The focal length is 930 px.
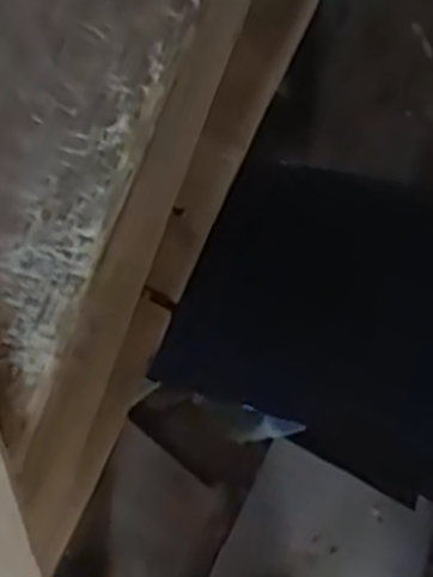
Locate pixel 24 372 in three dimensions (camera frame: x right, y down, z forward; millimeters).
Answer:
(-61, 26, 305)

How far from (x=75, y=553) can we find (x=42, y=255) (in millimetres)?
737

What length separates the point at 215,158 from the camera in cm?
41.7

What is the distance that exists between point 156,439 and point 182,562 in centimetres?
12.4

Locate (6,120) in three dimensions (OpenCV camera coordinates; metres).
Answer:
(-0.072, -0.058, 0.316)

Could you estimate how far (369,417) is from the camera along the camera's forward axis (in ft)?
1.820

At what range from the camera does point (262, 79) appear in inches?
16.30

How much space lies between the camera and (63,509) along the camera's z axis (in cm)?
37.6

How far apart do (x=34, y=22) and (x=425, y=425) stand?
1.106ft

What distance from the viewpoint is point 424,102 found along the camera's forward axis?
1.038 m

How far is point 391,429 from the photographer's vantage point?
1.815 feet

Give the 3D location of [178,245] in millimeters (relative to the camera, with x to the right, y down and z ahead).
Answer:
(-16, -19, 411)

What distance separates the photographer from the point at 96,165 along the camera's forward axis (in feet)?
1.029

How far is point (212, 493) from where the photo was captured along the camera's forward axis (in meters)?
1.028

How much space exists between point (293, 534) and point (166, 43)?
741mm

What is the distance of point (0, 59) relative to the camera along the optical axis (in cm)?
32.0

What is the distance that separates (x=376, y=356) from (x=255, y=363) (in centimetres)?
7.0
